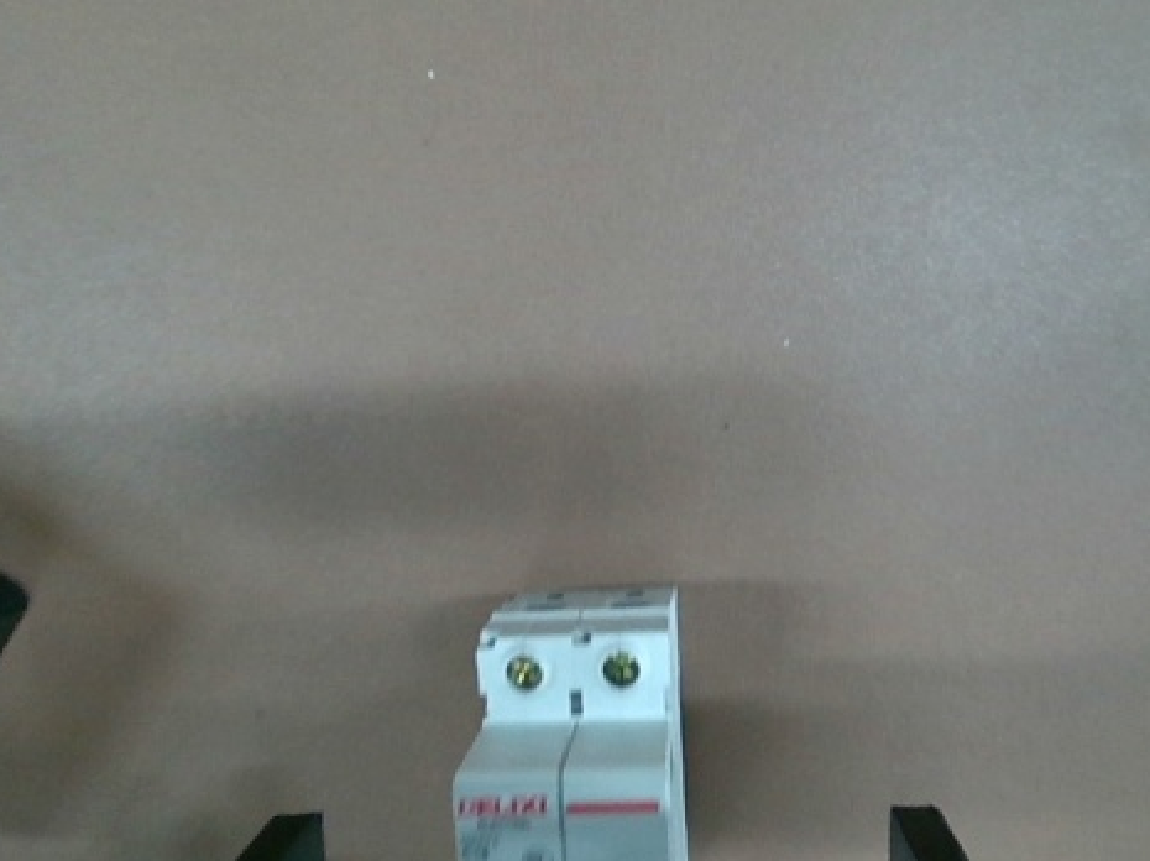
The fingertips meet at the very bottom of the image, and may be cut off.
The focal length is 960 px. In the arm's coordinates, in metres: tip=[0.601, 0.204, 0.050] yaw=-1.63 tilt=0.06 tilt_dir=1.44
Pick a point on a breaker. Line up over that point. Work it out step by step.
Breaker: at (570, 778)
Going straight down, the gripper lands at: (608, 827)
Error right in the picture ~ -0.006 m
Error up in the picture ~ 0.010 m
Picture right, in the arm's axes = (cos(yaw), sin(yaw)) = (cos(-1.63), sin(-1.63)) = (-0.059, -0.998)
Picture up, in the arm's axes = (-sin(yaw), cos(yaw)) = (0.998, -0.059)
Move = error right * picture right + error up * picture up = -0.006 * (-0.059, -0.998) + 0.010 * (0.998, -0.059) = (0.010, 0.005) m
Goal = tip + move = (0.601, 0.204) + (0.010, 0.005) = (0.611, 0.209) m
Length of the move = sqrt(0.010**2 + 0.005**2) = 0.011 m
Lined up before the move (within 0.02 m)? 0.011 < 0.02, so yes
